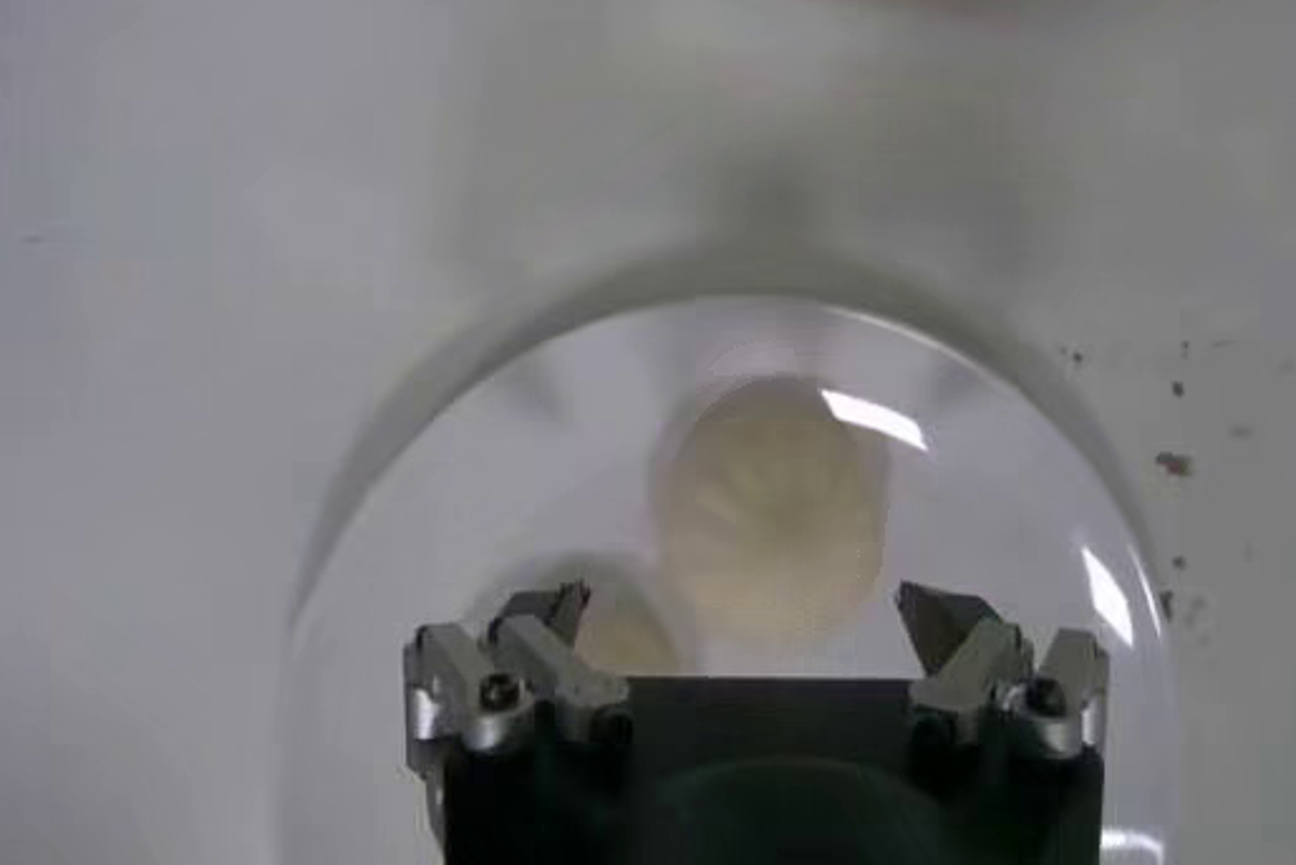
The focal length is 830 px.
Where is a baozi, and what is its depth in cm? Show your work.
Location: (770, 508)
Edges: (771, 379), (771, 644)
Apparent size = 644 - 379 = 265 px
Physical size ≈ 9.7 cm
Distance = focal length × physical size / apparent size = 830 × 9.7 / 265 = 30.4 cm
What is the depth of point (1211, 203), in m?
0.321
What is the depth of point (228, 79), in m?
0.284
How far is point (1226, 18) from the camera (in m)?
0.320
